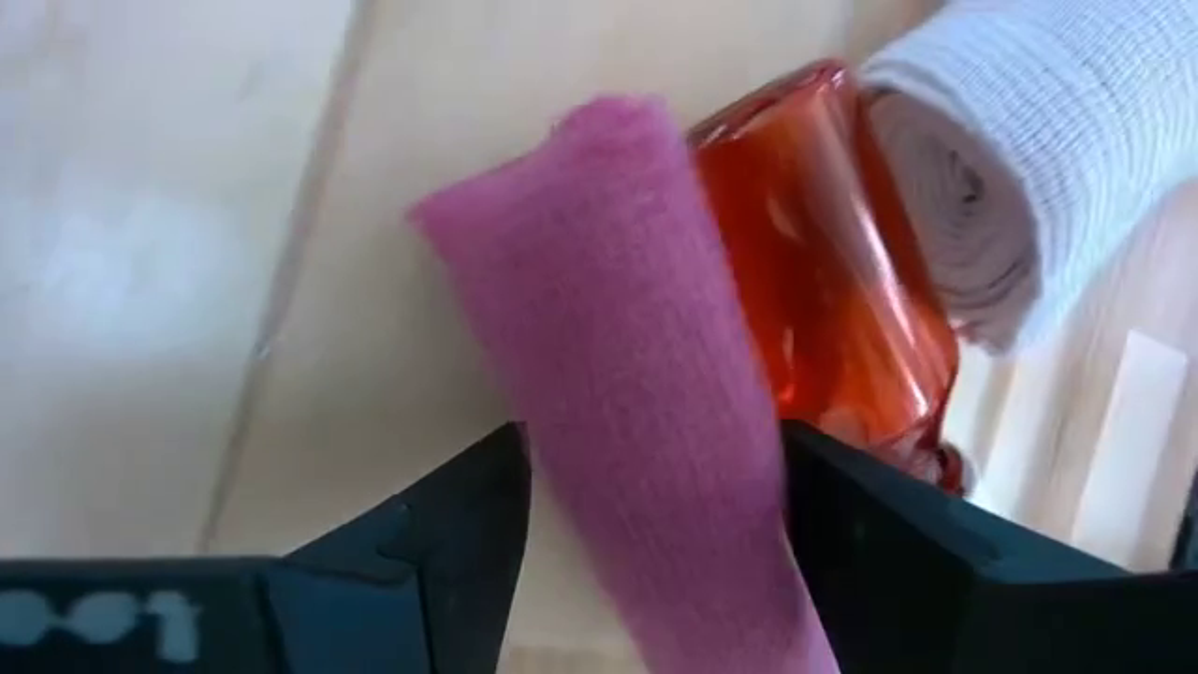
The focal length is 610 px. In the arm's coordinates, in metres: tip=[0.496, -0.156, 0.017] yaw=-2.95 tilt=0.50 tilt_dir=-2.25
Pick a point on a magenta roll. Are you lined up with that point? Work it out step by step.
Magenta roll: pixel (644, 375)
Spot straight below the gripper: (658, 449)
Offset right in the image ≈ -0.014 m
Offset up in the image ≈ 0.016 m
Image right, in the arm's axes = (cos(yaw), sin(yaw)) = (cos(-2.95), sin(-2.95)) = (-0.982, -0.190)
Image up, in the arm's axes = (-sin(yaw), cos(yaw)) = (0.190, -0.982)
Move = offset right × image right + offset up × image up = -0.014 × (-0.982, -0.190) + 0.016 × (0.190, -0.982) = (0.017, -0.013) m
Goal = tip + move = (0.496, -0.156) + (0.017, -0.013) = (0.513, -0.169) m
Length of the move = √(0.017² + (-0.013)²) = 0.021 m
Lined up (within 0.02 m)? 0.021 ≥ 0.02, so no
